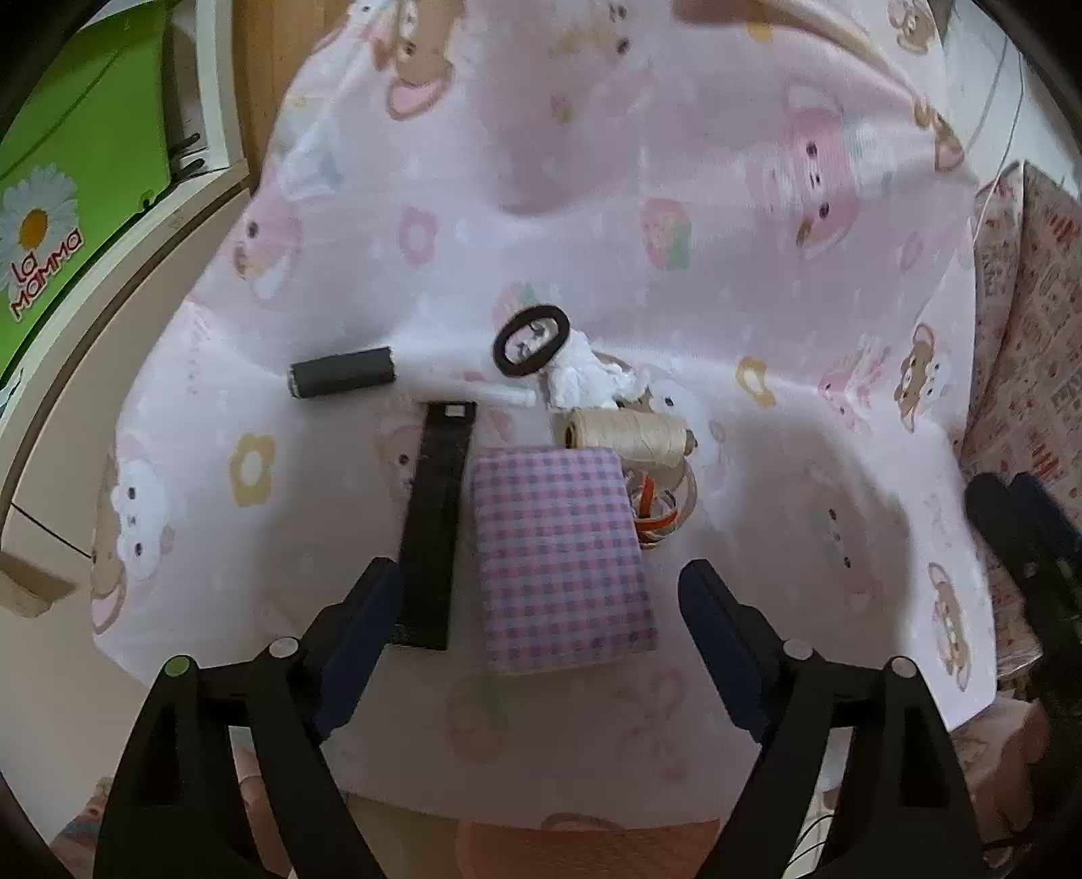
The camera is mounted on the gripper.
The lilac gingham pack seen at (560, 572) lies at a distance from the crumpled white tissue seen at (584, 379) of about 3 inches.
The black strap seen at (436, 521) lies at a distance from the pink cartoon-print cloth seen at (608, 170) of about 6 inches.
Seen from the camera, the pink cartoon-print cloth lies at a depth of 6 inches.
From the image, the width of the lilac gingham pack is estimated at 2 inches.
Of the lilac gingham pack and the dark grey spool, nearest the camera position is the lilac gingham pack.
